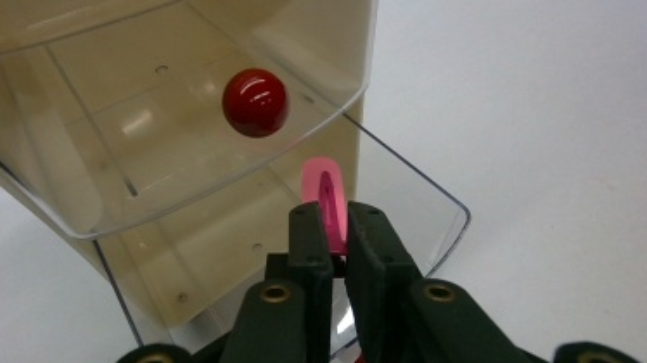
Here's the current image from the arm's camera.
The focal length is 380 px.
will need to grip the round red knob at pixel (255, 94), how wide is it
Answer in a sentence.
From the image, the width of the round red knob at pixel (255, 94) is estimated at 1.6 centimetres.
